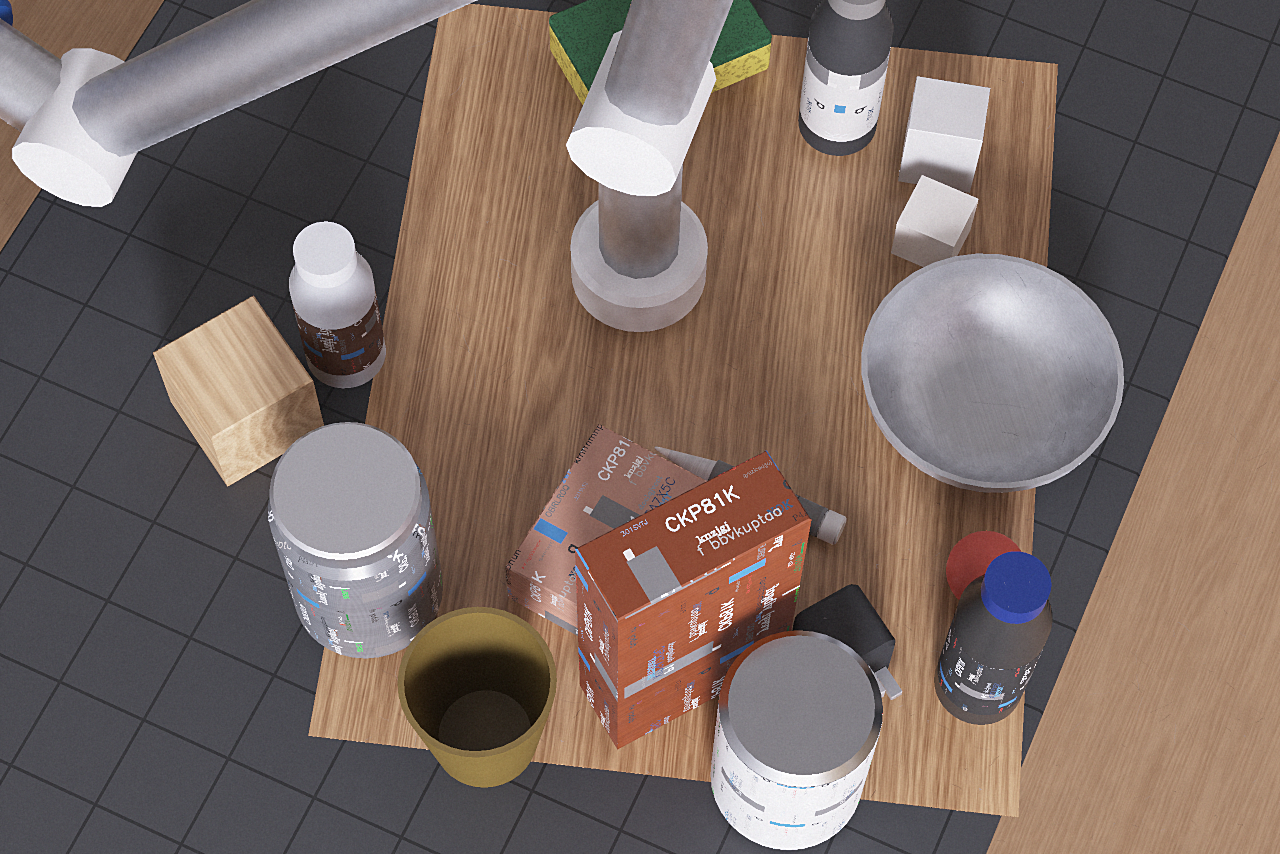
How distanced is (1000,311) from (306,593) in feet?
1.31

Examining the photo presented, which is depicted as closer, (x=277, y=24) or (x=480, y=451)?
(x=277, y=24)

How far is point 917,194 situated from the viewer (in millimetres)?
1322

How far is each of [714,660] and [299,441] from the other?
8.71 inches

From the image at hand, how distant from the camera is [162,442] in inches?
50.88

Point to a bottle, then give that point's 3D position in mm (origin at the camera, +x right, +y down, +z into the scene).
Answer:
[336,307], at (-150, -59, 1232)

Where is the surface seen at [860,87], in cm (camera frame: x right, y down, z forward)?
(11.6, -17.8, 131.0)

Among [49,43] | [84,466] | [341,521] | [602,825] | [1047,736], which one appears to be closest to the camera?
[341,521]

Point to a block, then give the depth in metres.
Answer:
(933, 223), 1.315 metres

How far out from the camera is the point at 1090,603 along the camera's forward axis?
227.4 centimetres

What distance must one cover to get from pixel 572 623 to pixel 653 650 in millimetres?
120

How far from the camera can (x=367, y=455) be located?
45.19 inches

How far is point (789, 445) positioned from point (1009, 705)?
181mm

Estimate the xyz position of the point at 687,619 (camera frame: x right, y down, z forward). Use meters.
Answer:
(0.021, 0.086, 1.110)

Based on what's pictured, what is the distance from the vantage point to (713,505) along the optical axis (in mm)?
1086

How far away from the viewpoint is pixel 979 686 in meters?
1.18

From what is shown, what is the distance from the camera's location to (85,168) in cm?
124.1

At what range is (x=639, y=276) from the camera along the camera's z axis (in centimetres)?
129.4
